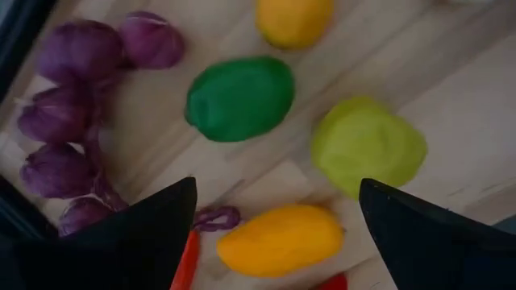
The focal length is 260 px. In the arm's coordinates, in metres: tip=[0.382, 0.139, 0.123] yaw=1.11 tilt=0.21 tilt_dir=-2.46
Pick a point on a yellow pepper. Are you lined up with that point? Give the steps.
Yellow pepper: at (280, 238)
Where the gripper would land: (299, 131)
Gap right in the picture ≈ -0.012 m
Gap up in the picture ≈ -0.089 m
Picture right, in the arm's axes = (cos(yaw), sin(yaw)) = (cos(1.11), sin(1.11)) = (0.445, 0.896)
Picture up, in the arm's axes = (-sin(yaw), cos(yaw)) = (-0.896, 0.445)
Move = gap right × picture right + gap up × picture up = -0.012 × (0.445, 0.896) + (-0.089) × (-0.896, 0.445) = (0.074, -0.050) m
New position = tip + move = (0.382, 0.139) + (0.074, -0.050) = (0.456, 0.089) m
Distance to move = √(0.074² + (-0.050)²) = 0.089 m
Lined up (within 0.02 m)? 0.089 ≥ 0.02, so no
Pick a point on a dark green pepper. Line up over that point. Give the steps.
Dark green pepper: at (240, 99)
Where the gripper would land: (299, 131)
Gap right in the picture ≈ -0.036 m
Gap up in the picture ≈ 0.032 m
Picture right, in the arm's axes = (cos(yaw), sin(yaw)) = (cos(1.11), sin(1.11)) = (0.445, 0.896)
Picture up, in the arm's axes = (-sin(yaw), cos(yaw)) = (-0.896, 0.445)
Move = gap right × picture right + gap up × picture up = -0.036 × (0.445, 0.896) + 0.032 × (-0.896, 0.445) = (-0.045, -0.018) m
New position = tip + move = (0.382, 0.139) + (-0.045, -0.018) = (0.337, 0.121) m
Distance to move = √((-0.045)² + (-0.018)²) = 0.048 m
Lined up to begin with (within 0.02 m)? 0.048 ≥ 0.02, so no
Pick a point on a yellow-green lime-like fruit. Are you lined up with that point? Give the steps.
Yellow-green lime-like fruit: at (368, 143)
Where the gripper would land: (299, 131)
Gap right in the picture ≈ 0.046 m
Gap up in the picture ≈ 0.006 m, after correcting for the viewing angle (in raw pixels, the point is below the landing spot)
Picture right, in the arm's axes = (cos(yaw), sin(yaw)) = (cos(1.11), sin(1.11)) = (0.445, 0.896)
Picture up, in the arm's axes = (-sin(yaw), cos(yaw)) = (-0.896, 0.445)
Move = gap right × picture right + gap up × picture up = 0.046 × (0.445, 0.896) + 0.006 × (-0.896, 0.445) = (0.015, 0.044) m
New position = tip + move = (0.382, 0.139) + (0.015, 0.044) = (0.397, 0.183) m
Distance to move = √(0.015² + 0.044²) = 0.046 m
Lined up (within 0.02 m)? 0.046 ≥ 0.02, so no
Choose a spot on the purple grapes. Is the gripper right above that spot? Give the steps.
Purple grapes: at (73, 121)
Where the gripper would land: (299, 131)
Gap right in the picture ≈ -0.181 m
Gap up in the picture ≈ 0.013 m
Picture right, in the arm's axes = (cos(yaw), sin(yaw)) = (cos(1.11), sin(1.11)) = (0.445, 0.896)
Picture up, in the arm's axes = (-sin(yaw), cos(yaw)) = (-0.896, 0.445)
Move = gap right × picture right + gap up × picture up = -0.181 × (0.445, 0.896) + 0.013 × (-0.896, 0.445) = (-0.092, -0.156) m
New position = tip + move = (0.382, 0.139) + (-0.092, -0.156) = (0.290, -0.017) m
Distance to move = √((-0.092)² + (-0.156)²) = 0.181 m
Lined up (within 0.02 m)? 0.181 ≥ 0.02, so no
